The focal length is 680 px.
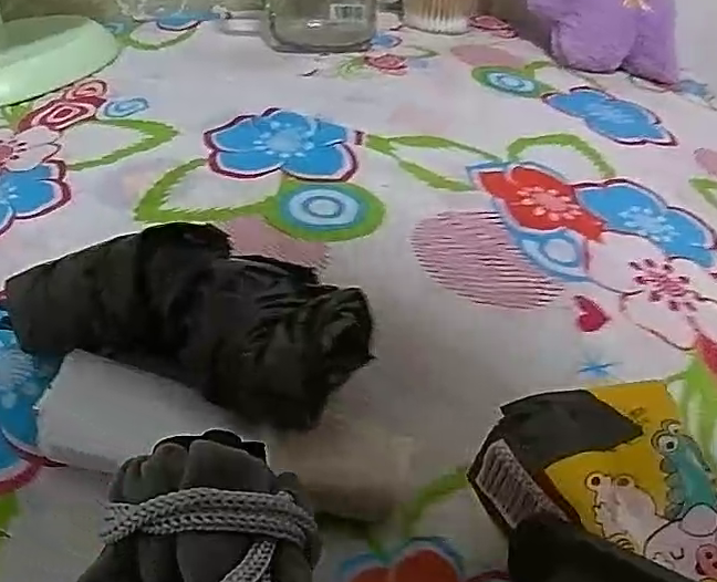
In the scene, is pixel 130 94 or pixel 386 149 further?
pixel 130 94

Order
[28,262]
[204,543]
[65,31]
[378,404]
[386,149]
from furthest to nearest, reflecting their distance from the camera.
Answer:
[65,31] → [386,149] → [28,262] → [378,404] → [204,543]

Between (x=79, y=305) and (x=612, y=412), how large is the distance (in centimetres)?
12.8

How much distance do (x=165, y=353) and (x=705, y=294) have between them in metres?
0.212

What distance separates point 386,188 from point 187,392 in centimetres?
15.5

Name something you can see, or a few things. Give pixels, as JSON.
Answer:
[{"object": "knotted grey cord", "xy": [208, 519]}]

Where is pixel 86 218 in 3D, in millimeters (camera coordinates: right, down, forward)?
(-108, -32, 261)

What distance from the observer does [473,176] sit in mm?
308

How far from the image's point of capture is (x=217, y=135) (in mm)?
328

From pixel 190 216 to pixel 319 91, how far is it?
156 mm

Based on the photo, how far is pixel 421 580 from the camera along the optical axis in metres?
0.145

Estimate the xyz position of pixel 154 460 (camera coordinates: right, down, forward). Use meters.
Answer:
(-0.037, 0.031, 0.117)

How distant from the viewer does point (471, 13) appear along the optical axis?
1.741 feet

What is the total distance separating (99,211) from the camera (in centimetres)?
26.5

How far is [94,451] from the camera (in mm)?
155

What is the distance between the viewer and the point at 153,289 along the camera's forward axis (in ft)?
0.528

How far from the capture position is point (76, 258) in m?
0.171

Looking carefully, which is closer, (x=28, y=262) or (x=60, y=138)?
(x=28, y=262)
